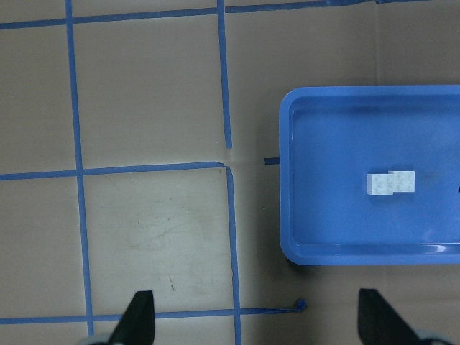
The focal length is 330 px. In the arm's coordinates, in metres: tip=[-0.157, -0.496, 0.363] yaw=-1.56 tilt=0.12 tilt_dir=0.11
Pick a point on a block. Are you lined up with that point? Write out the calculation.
Block: pixel (379, 183)
Spot straight below the gripper: (244, 211)
Offset right in the picture ≈ 0.203 m
Offset up in the picture ≈ 0.042 m
Picture right, in the arm's axes = (cos(yaw), sin(yaw)) = (cos(-1.56), sin(-1.56)) = (0.011, -1.000)
Picture up, in the arm's axes = (-sin(yaw), cos(yaw)) = (1.000, 0.011)
Move = offset right · picture right + offset up · picture up = 0.203 · (0.011, -1.000) + 0.042 · (1.000, 0.011) = (0.044, -0.203) m
New position = tip + move = (-0.157, -0.496) + (0.044, -0.203) = (-0.113, -0.699) m
Distance to move = √(0.044² + (-0.203)²) = 0.208 m
Lined up (within 0.02 m)? 0.208 ≥ 0.02, so no
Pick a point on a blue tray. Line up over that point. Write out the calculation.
Blue tray: pixel (343, 133)
Spot straight below the gripper: (244, 211)
Offset right in the picture ≈ 0.157 m
Offset up in the picture ≈ 0.121 m
Picture right, in the arm's axes = (cos(yaw), sin(yaw)) = (cos(-1.56), sin(-1.56)) = (0.011, -1.000)
Picture up, in the arm's axes = (-sin(yaw), cos(yaw)) = (1.000, 0.011)
Move = offset right · picture right + offset up · picture up = 0.157 · (0.011, -1.000) + 0.121 · (1.000, 0.011) = (0.123, -0.156) m
New position = tip + move = (-0.157, -0.496) + (0.123, -0.156) = (-0.034, -0.652) m
Distance to move = √(0.123² + (-0.156)²) = 0.199 m
Lined up before the move (within 0.02 m)? 0.199 ≥ 0.02, so no
